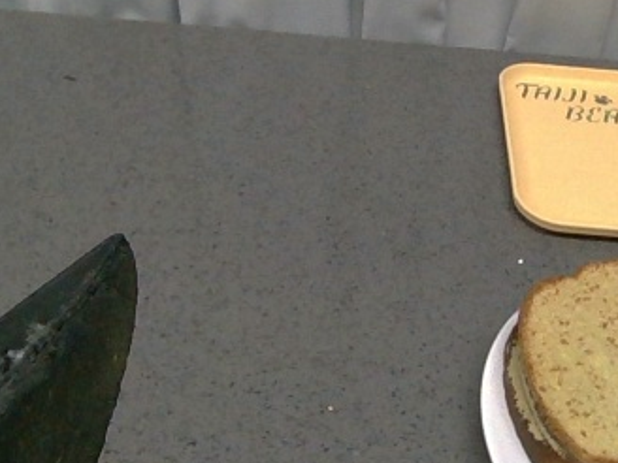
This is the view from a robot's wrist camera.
1. Q: how far are the fingertips from the plate at (509, 445) in cm? Tell me briefly.
The plate at (509, 445) lies roughly 29.6 cm from the fingertips.
